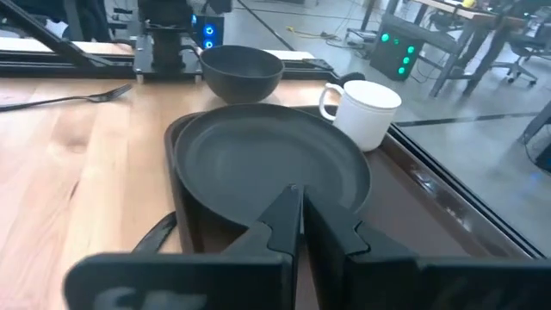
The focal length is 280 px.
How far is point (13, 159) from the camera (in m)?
0.33
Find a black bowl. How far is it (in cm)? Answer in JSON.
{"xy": [242, 68], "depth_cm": 54.9}
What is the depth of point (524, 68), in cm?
364.6
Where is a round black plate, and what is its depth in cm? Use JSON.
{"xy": [255, 147], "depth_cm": 42.0}
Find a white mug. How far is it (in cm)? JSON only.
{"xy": [370, 103], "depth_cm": 39.8}
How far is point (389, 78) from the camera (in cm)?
307.9
